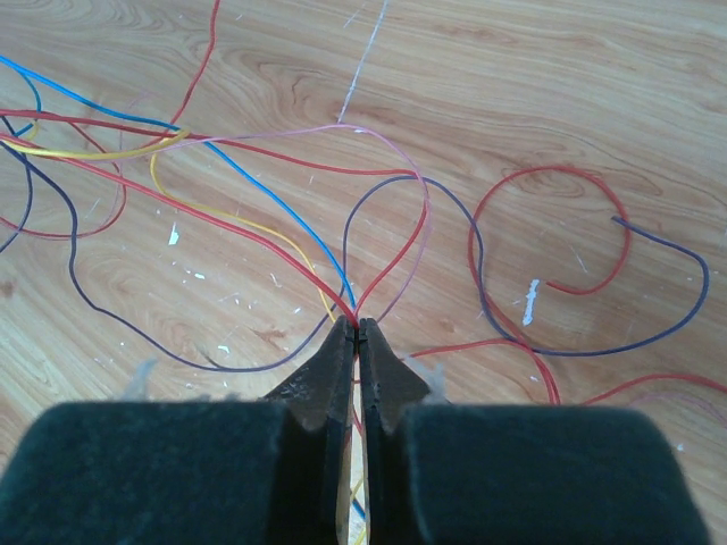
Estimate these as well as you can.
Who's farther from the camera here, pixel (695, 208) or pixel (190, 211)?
pixel (190, 211)

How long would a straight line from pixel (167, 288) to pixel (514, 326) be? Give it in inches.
9.4 in

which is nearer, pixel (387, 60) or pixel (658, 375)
pixel (658, 375)

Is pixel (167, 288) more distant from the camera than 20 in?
no

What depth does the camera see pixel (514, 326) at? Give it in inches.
9.4 in

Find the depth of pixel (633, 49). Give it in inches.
10.0 in

